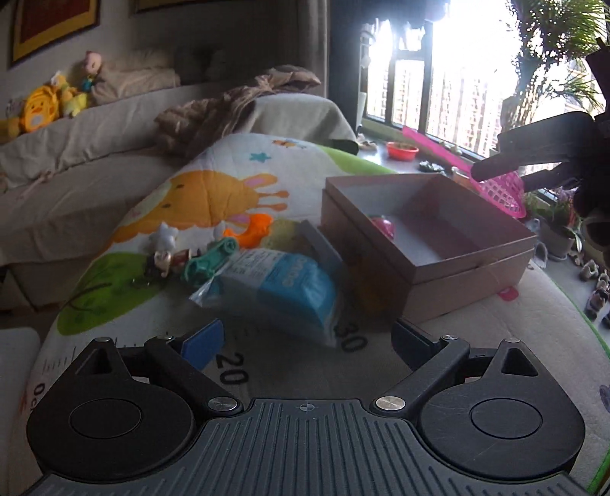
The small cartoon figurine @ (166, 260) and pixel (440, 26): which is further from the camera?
pixel (440, 26)
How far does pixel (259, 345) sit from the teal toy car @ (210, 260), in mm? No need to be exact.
106 mm
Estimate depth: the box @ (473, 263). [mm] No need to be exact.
218 mm
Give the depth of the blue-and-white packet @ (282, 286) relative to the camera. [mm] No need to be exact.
214 mm
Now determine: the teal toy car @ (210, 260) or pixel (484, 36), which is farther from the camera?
pixel (484, 36)
